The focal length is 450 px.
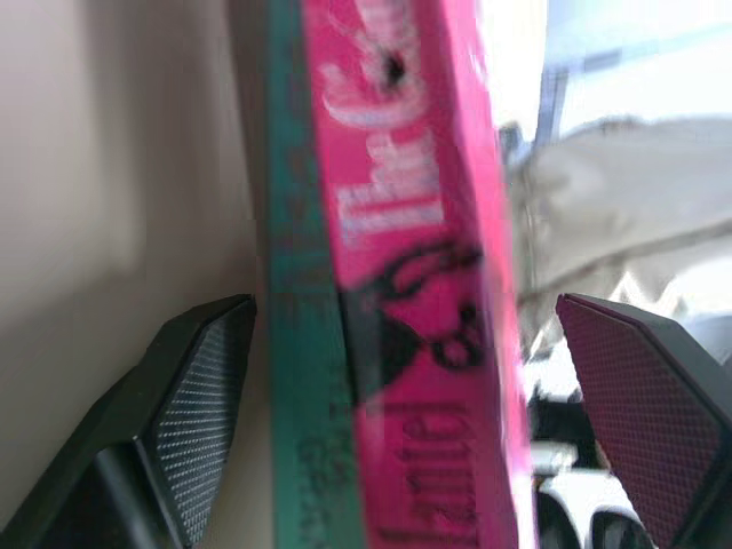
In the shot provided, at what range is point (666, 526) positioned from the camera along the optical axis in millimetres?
64

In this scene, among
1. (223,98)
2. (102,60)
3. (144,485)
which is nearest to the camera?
(144,485)

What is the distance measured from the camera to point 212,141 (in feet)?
0.341

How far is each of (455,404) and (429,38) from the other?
0.054 m

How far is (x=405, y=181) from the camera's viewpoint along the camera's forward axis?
66 millimetres

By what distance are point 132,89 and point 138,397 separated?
6.3 cm

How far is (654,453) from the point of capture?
0.068m

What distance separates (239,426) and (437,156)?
72 millimetres

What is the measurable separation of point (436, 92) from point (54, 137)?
62 mm

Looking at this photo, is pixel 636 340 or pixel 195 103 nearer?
pixel 636 340

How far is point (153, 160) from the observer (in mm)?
91

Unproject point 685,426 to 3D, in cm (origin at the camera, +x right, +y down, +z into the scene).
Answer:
(4.4, 2.0, 6.1)

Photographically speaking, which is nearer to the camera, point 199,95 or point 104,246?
point 104,246

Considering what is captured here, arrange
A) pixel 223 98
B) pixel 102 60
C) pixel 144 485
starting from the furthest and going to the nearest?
pixel 223 98 → pixel 102 60 → pixel 144 485

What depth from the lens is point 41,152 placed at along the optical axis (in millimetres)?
71

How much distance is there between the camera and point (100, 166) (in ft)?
0.263

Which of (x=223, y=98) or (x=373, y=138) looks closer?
(x=373, y=138)

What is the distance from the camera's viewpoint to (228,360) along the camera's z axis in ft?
0.266

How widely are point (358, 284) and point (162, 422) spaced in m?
0.033

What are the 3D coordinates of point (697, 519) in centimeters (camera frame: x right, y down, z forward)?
(4.5, 3.3, 6.0)

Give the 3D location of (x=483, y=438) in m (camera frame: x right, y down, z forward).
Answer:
(0.018, 0.025, 0.070)

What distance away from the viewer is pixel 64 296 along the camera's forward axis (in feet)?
0.229
